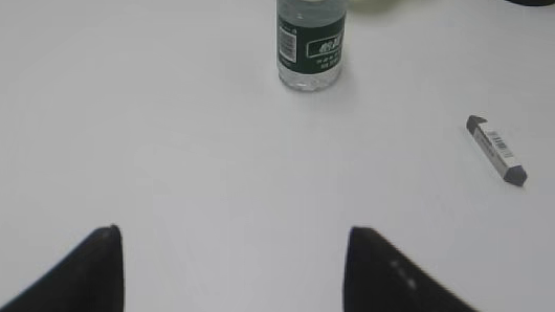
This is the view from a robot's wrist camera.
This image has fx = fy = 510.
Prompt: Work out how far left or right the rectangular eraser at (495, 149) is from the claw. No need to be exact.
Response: Something like 0.21 metres right.

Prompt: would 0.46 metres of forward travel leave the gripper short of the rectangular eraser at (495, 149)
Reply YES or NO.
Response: NO

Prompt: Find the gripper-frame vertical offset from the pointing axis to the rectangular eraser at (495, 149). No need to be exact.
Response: Move the gripper 0.08 metres down.

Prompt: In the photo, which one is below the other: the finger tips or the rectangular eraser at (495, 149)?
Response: In the photo, the finger tips are below the rectangular eraser at (495, 149).

